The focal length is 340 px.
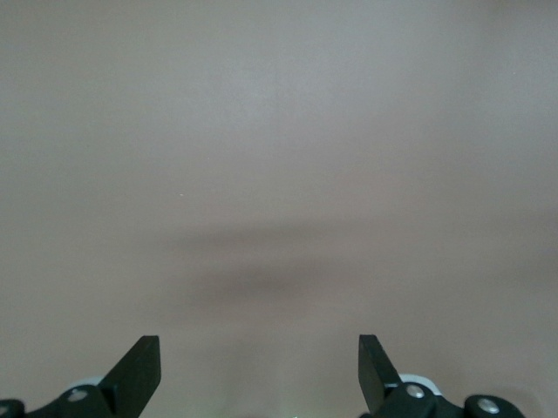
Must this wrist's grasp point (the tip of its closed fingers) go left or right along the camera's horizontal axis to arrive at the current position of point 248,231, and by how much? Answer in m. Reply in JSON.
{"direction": "left", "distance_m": 0.049}

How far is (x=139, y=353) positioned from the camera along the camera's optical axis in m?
0.133

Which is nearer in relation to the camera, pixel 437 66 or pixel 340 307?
pixel 437 66

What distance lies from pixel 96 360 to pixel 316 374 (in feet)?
1.383

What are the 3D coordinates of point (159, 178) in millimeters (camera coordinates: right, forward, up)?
(-207, 575, 58)

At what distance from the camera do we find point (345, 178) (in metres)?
0.594

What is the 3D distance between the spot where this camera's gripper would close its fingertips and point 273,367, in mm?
546

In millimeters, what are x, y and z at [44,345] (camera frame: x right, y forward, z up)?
(-439, 618, -245)

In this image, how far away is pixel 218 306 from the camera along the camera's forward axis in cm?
62.5

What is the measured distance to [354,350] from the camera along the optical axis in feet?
2.163

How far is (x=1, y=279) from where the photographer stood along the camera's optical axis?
0.590 meters

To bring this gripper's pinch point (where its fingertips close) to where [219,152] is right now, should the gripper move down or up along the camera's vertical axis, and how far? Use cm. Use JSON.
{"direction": "up", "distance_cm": 16.4}

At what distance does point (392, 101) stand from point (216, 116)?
0.299m

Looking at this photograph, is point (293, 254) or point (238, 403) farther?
point (238, 403)

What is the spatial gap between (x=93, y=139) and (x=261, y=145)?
0.910ft

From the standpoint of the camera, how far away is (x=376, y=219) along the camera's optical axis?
612mm

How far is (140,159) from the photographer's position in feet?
1.859

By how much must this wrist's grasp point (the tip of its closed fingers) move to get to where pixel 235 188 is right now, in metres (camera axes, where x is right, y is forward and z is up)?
(-0.069, 0.422, 0.104)

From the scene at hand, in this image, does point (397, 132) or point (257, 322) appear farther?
point (257, 322)

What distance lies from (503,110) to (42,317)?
904 millimetres

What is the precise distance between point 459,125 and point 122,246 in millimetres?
630

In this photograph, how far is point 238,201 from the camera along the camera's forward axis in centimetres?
59.0

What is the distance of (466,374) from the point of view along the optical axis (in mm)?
685

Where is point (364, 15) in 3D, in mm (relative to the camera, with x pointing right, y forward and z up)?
(134, 546, 322)

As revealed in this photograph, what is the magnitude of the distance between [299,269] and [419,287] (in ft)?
0.773
